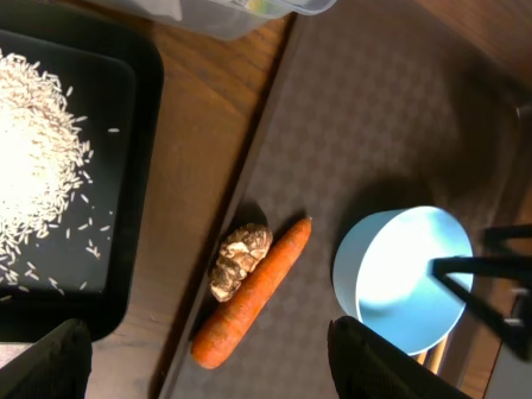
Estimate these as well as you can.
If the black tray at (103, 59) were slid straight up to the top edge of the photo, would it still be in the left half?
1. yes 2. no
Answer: 1.
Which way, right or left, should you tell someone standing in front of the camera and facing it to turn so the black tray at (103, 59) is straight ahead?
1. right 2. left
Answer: 1.
